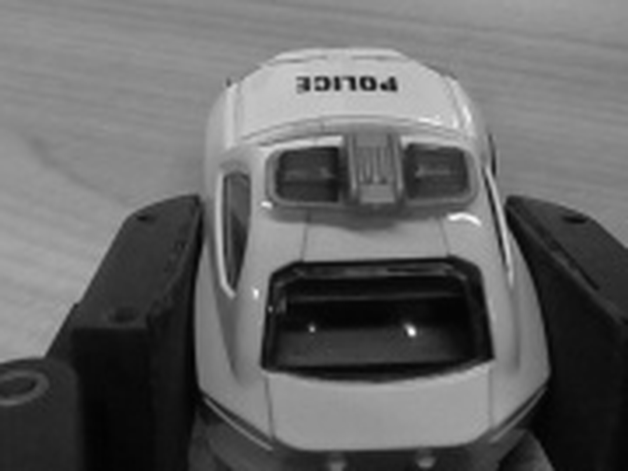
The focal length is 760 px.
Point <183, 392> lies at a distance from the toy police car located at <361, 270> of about 2.3 cm.
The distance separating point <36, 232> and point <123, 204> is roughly 1.4 cm.
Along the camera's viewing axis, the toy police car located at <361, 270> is 7.5 cm out.
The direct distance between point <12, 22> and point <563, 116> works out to 9.9 cm.
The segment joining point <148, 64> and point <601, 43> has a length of 8.0 cm.
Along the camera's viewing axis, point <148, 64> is 13.1 cm out.
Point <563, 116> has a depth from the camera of 12.8 cm.
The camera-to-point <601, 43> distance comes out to 13.5 cm.
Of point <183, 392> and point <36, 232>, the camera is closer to point <183, 392>.
